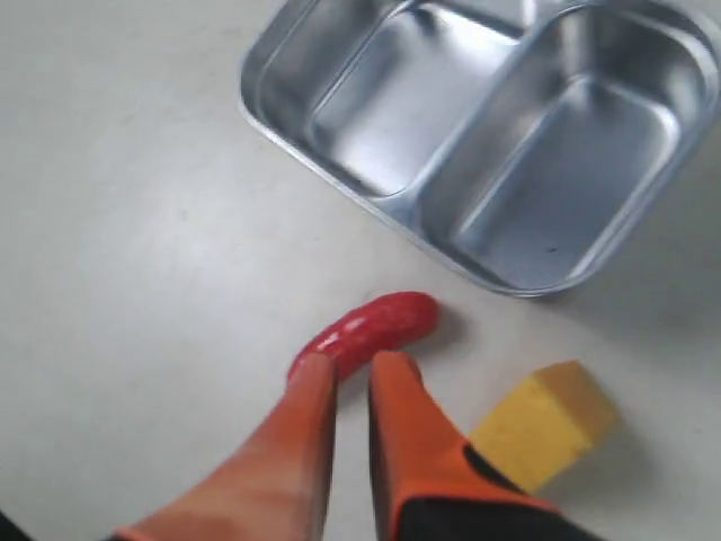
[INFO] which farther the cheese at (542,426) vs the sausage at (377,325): sausage
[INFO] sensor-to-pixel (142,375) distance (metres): 0.36
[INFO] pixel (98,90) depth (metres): 0.46
